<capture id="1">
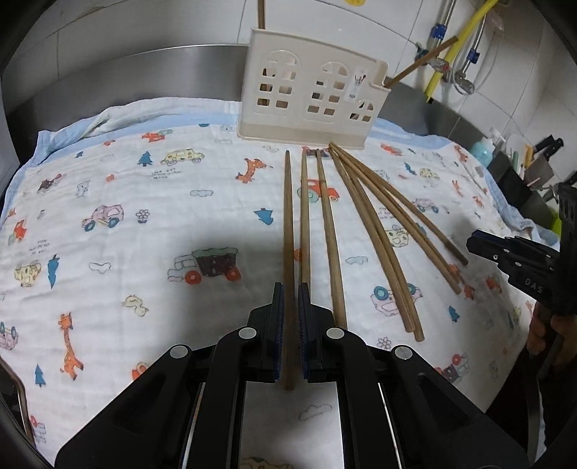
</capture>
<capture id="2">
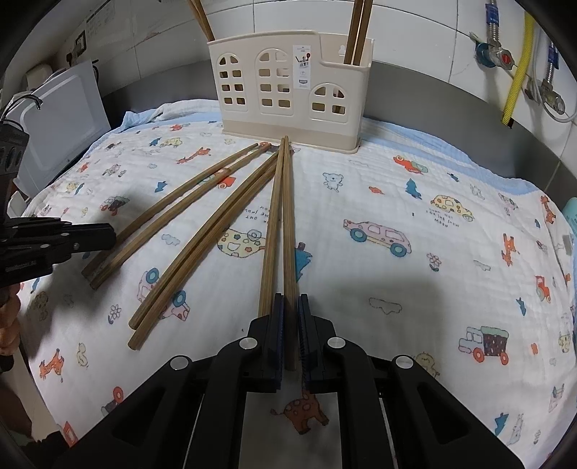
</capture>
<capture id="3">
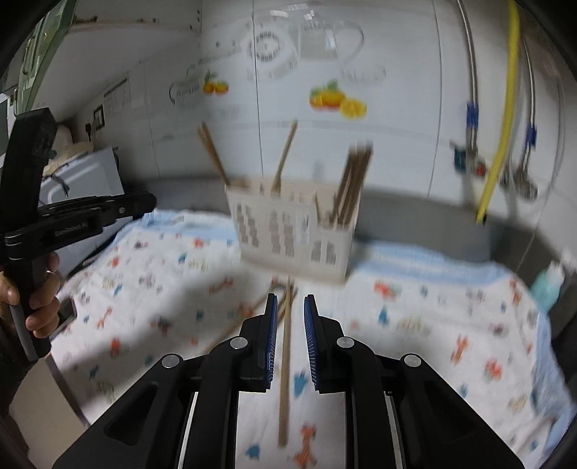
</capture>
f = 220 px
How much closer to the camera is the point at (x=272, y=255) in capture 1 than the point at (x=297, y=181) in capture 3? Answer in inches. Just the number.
6.4
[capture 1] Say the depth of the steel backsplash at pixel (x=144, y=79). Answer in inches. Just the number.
8.5
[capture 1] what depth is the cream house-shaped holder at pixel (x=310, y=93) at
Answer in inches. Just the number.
8.9
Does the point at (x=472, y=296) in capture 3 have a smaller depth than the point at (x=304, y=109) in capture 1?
nope
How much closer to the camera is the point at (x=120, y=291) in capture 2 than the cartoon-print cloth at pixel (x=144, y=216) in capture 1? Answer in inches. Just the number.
1.2
